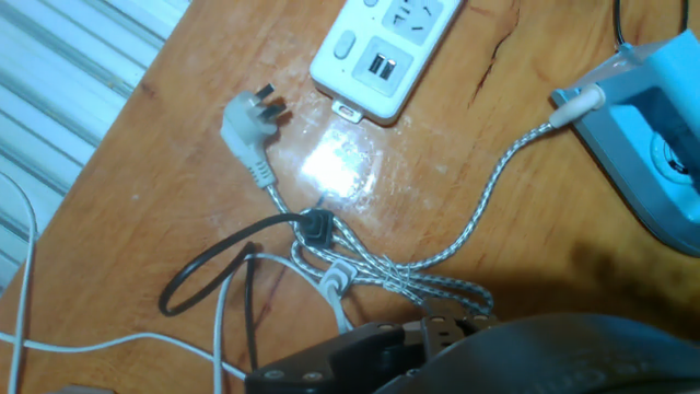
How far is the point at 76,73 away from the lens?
1.264 ft

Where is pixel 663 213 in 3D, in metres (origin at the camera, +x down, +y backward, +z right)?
(0.010, -0.339, 0.209)

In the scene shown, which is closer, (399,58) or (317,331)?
(399,58)

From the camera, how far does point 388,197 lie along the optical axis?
37.5 centimetres

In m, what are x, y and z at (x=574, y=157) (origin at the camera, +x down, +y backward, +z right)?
(-0.032, -0.372, 0.163)

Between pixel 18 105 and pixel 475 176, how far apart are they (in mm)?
358

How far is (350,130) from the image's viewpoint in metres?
0.377

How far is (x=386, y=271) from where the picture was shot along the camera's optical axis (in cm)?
35.1

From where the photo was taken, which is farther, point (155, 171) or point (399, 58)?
point (155, 171)

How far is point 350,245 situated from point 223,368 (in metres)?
0.134

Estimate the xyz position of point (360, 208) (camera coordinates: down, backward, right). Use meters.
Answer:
(0.007, -0.375, 0.003)

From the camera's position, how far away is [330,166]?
0.377m

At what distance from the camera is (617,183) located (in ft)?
1.180

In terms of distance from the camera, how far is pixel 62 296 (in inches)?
14.93

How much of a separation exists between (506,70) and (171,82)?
25.6 centimetres

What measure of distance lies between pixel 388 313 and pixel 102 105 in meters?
0.272

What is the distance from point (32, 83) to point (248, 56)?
171 millimetres

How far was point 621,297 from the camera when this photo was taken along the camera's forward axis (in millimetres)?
368

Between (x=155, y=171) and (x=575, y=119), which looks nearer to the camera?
(x=575, y=119)

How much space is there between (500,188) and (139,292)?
285 millimetres

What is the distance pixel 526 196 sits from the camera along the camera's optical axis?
0.372 metres
